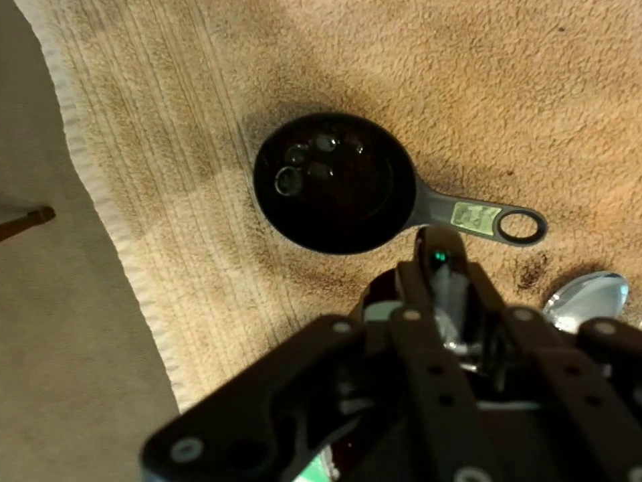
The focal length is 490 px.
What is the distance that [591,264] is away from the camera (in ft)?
1.02

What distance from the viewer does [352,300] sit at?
328mm

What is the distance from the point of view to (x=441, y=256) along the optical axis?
0.16 metres

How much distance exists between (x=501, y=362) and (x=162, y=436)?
81 mm

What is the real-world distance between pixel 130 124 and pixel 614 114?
11.67 inches

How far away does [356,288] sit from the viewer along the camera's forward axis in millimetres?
329

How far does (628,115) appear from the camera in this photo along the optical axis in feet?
0.94

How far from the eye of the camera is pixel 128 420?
1.31 m

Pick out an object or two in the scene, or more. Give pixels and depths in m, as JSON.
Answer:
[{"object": "spoon", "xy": [588, 300], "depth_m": 0.306}, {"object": "measuring cup", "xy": [337, 183], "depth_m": 0.306}]

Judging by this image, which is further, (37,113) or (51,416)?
(51,416)

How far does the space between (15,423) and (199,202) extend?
134.4 cm

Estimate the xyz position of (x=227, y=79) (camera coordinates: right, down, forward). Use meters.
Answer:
(-0.056, -0.097, 0.300)

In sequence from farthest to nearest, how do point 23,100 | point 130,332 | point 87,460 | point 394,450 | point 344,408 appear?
point 87,460
point 130,332
point 23,100
point 344,408
point 394,450

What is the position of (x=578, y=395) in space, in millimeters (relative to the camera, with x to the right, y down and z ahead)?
(47, 28, 87)

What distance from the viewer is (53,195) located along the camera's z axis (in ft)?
3.75

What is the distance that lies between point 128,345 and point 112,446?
1.032 feet

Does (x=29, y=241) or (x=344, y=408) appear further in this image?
(x=29, y=241)

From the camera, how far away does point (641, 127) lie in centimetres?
28.8
